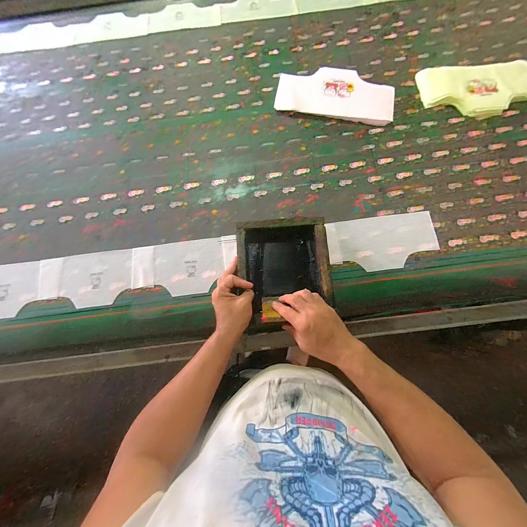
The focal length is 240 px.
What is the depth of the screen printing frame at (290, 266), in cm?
55.3
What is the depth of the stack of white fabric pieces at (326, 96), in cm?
69.7
